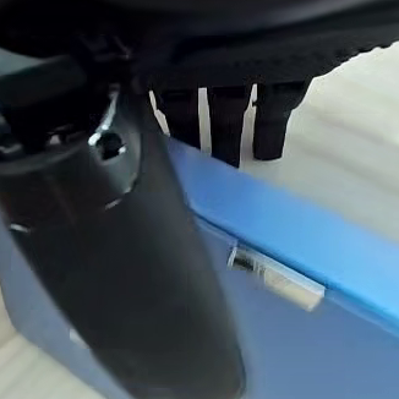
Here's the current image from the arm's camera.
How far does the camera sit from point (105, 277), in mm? 65 millimetres
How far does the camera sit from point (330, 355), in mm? 120 millimetres
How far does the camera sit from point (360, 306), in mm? 105 millimetres
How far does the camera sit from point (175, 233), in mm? 68 millimetres
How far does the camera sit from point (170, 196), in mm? 66 millimetres
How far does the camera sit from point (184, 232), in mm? 70 millimetres
